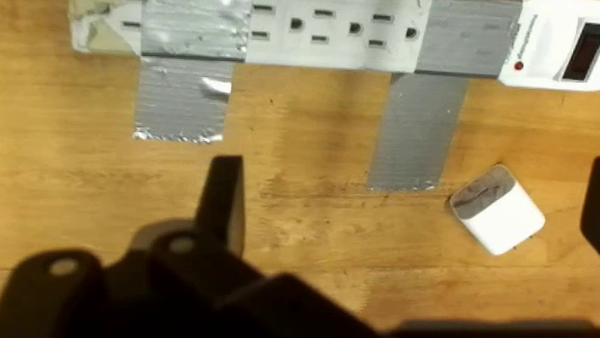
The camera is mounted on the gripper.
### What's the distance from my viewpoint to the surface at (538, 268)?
0.454 metres

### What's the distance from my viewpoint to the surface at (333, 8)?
0.286 metres

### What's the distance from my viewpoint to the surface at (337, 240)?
0.407 metres

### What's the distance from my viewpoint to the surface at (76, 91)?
0.318 metres

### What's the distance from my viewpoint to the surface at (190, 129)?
0.341 metres

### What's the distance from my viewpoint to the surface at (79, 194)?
0.352 metres

